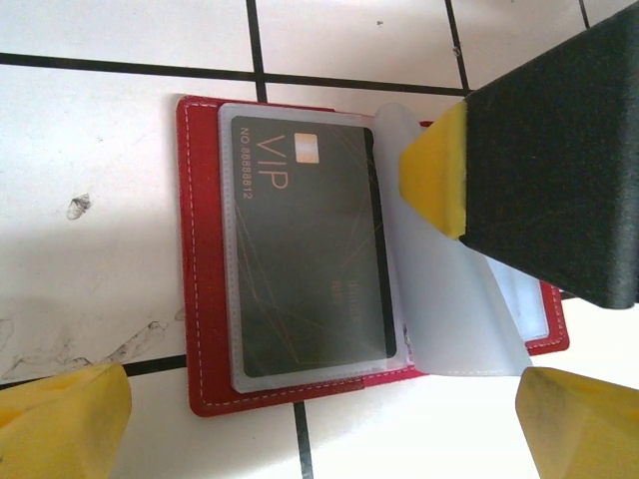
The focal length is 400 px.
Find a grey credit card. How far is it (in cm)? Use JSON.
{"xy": [316, 309], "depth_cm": 13.1}
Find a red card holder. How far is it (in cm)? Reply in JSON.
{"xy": [214, 396], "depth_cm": 12.1}
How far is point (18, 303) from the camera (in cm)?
11.2
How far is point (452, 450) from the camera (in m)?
0.15
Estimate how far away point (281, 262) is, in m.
0.13
